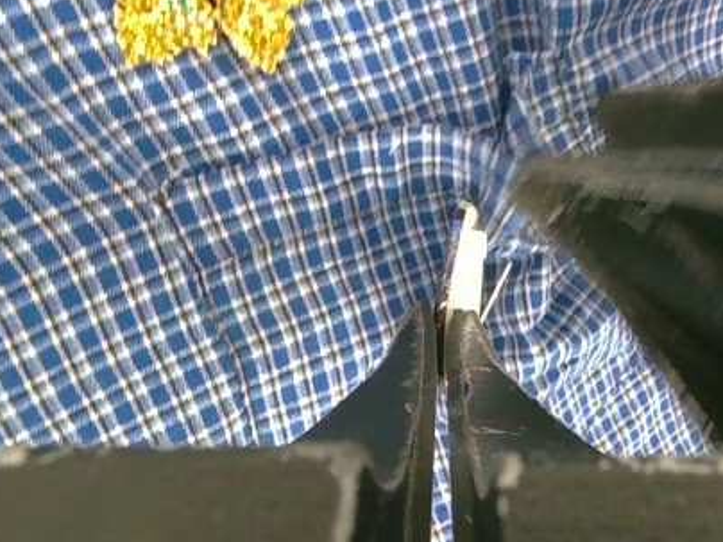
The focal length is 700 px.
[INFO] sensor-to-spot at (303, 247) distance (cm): 15
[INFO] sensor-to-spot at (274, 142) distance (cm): 14
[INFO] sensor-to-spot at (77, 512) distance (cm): 4
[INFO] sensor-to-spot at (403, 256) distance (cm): 16
